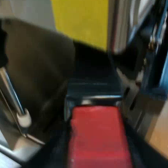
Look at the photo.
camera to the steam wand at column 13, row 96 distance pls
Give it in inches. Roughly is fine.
Around 8 in.
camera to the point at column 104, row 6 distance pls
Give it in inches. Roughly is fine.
Around 3 in.
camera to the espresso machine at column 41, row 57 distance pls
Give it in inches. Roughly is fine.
Around 9 in.
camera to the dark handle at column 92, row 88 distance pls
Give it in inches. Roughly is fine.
Around 4 in.
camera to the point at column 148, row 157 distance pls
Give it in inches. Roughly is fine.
Around 3 in.
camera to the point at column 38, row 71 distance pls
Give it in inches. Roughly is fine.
Around 10 in.
